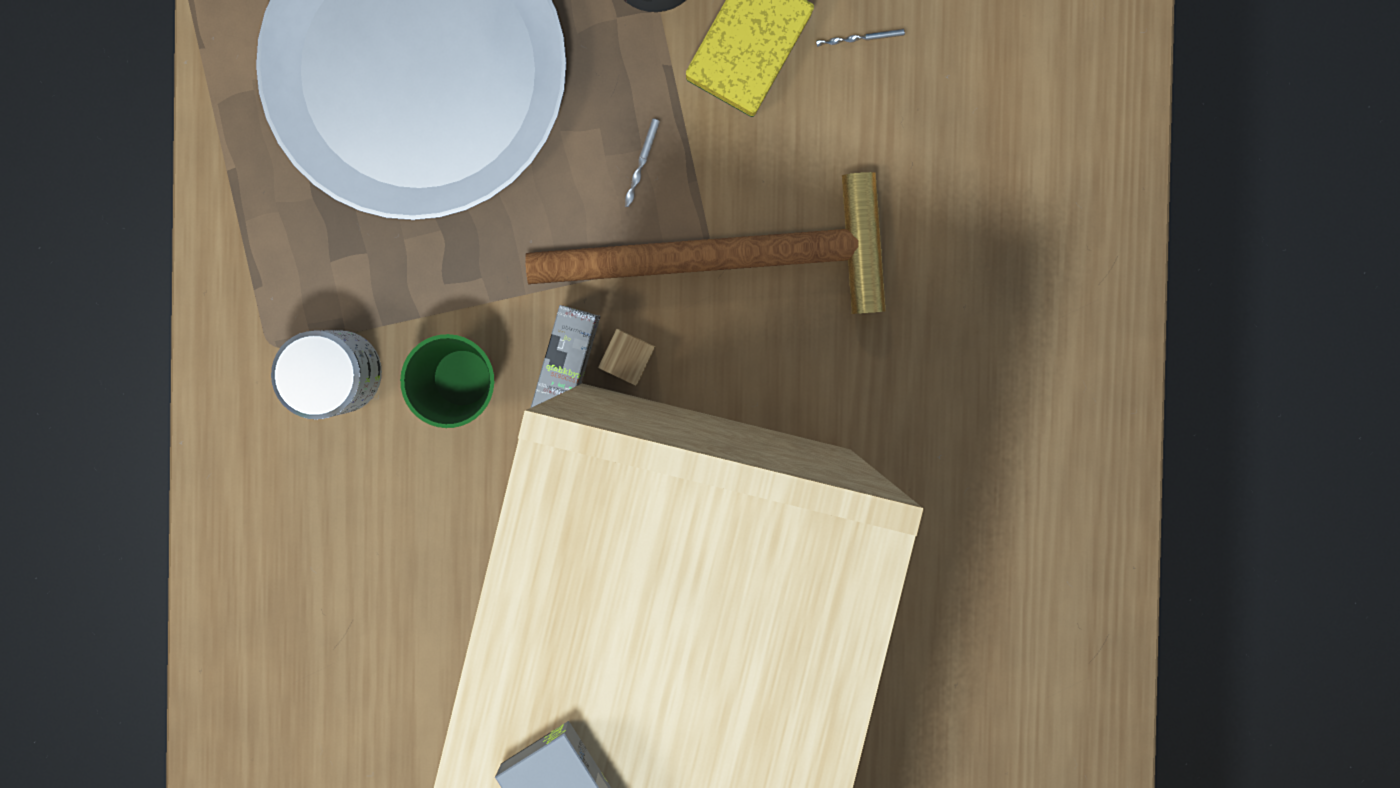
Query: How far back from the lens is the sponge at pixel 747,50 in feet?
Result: 5.6 ft
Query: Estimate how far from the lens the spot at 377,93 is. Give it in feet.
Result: 5.7 ft
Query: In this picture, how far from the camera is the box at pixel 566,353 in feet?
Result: 5.5 ft
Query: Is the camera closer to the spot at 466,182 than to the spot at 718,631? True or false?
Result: False
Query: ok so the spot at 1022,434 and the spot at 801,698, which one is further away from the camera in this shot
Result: The spot at 1022,434
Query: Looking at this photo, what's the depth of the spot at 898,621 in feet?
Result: 5.7 ft
